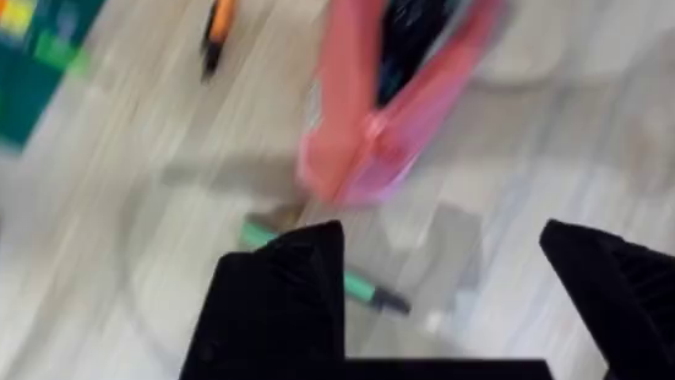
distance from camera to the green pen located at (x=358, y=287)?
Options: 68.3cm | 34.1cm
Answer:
34.1cm
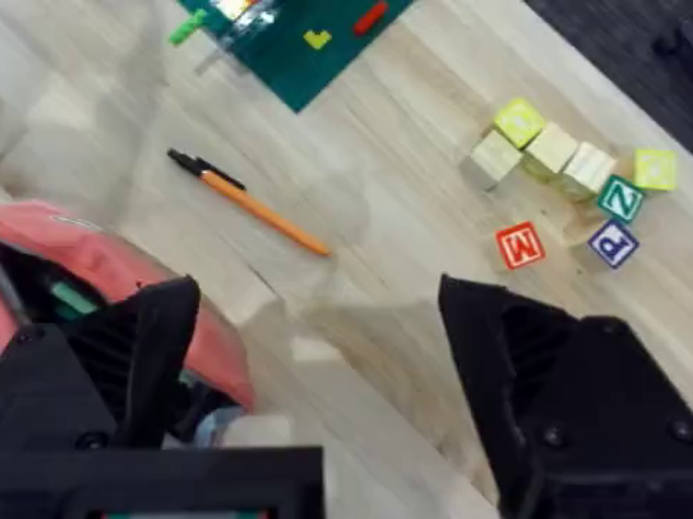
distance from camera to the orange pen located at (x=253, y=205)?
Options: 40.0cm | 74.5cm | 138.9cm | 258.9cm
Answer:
40.0cm
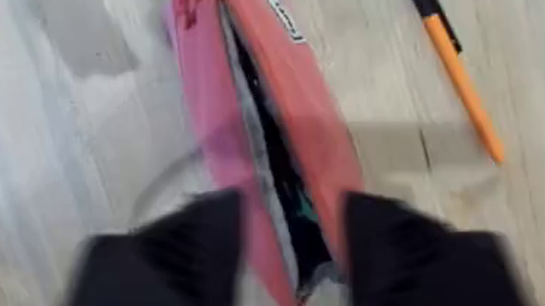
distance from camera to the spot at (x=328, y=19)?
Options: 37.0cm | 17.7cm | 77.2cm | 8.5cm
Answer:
37.0cm
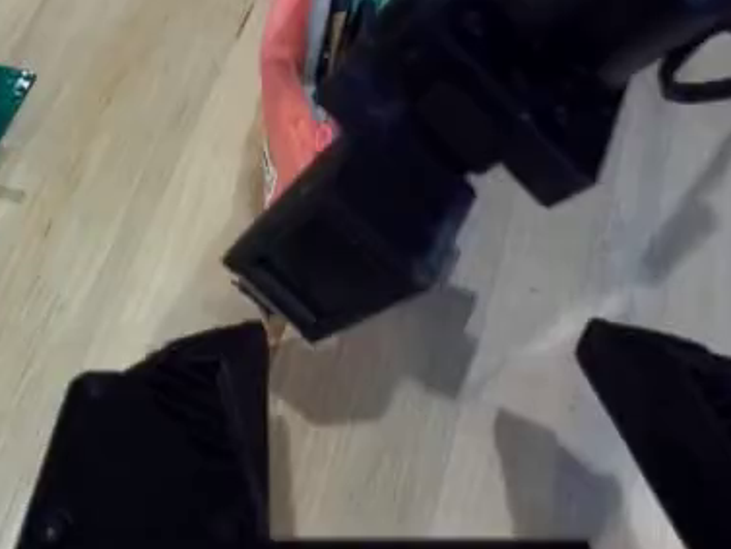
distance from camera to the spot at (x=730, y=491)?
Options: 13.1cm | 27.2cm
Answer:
13.1cm
